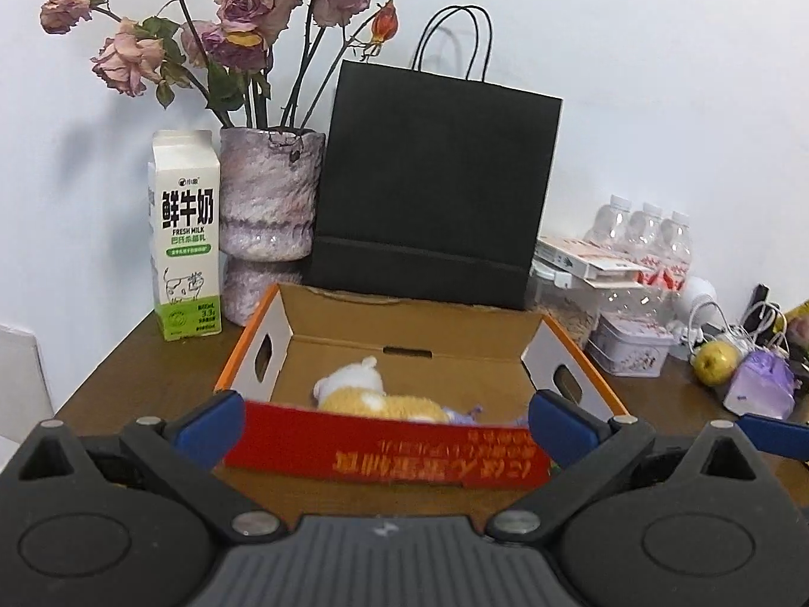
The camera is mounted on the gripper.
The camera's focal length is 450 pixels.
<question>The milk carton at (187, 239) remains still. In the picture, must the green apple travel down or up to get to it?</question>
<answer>up</answer>
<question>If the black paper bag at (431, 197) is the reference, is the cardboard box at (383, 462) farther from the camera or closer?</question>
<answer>closer</answer>
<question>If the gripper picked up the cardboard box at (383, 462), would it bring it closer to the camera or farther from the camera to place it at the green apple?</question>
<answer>farther</answer>
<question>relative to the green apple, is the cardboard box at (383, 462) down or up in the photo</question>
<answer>down</answer>
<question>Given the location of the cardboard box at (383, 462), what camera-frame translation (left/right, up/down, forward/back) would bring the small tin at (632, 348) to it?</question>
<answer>left by 0.325 metres, down by 0.044 metres, back by 0.215 metres</answer>
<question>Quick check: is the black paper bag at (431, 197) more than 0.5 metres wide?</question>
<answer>no</answer>
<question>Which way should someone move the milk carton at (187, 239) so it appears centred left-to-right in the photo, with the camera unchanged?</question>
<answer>right</answer>
